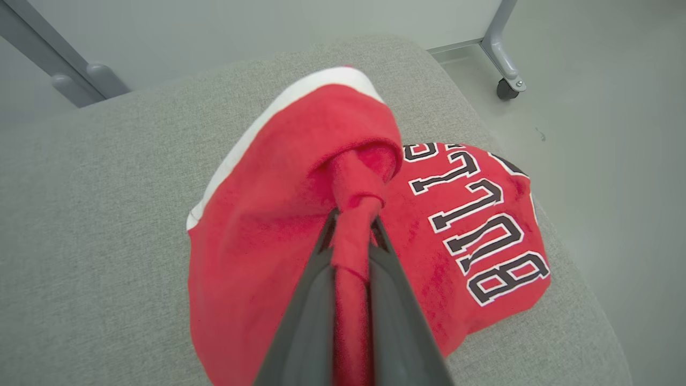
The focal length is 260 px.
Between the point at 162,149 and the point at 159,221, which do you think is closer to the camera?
the point at 159,221

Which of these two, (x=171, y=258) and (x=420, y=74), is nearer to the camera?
(x=171, y=258)

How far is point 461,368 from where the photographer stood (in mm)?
189

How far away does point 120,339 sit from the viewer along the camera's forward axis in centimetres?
18.1

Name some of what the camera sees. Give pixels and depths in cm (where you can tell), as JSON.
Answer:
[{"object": "garment", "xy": [258, 225]}, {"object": "caster", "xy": [506, 89], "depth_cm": 76.6}, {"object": "counter", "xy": [81, 214], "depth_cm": 21.7}]

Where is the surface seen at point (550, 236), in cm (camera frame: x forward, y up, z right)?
(23.6, -4.2, 18.9)

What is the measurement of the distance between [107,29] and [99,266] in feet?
1.536

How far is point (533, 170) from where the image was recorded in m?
0.682

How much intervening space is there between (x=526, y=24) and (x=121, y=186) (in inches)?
48.17

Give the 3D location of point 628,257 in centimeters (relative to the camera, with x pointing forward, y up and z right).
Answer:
(57.4, -15.2, 65.9)

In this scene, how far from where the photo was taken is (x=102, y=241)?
8.17 inches

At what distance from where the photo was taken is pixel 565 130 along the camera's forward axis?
2.493 ft

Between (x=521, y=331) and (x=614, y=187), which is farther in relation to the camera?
(x=614, y=187)

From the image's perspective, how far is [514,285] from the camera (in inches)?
7.49

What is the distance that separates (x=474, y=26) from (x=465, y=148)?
672 millimetres

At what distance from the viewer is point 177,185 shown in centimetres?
23.1

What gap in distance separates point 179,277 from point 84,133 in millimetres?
198

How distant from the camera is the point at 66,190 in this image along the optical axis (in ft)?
0.742
